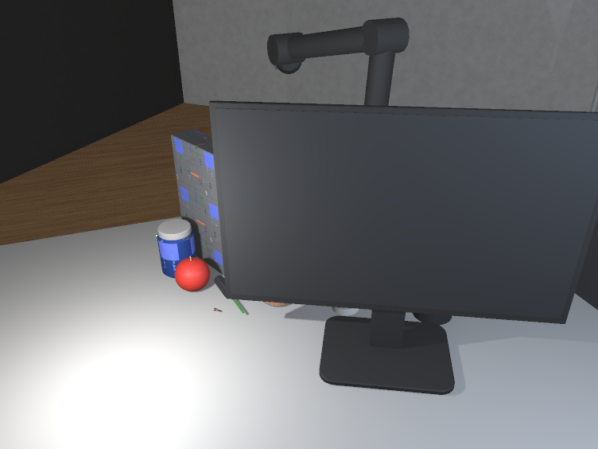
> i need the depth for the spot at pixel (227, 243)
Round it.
Approx. 85 centimeters
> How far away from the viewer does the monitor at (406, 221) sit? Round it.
Approx. 79 centimeters
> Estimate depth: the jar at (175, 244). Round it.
Approx. 109 centimeters
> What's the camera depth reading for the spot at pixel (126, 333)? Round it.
Approx. 98 centimeters
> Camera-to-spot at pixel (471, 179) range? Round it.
Approx. 75 centimeters
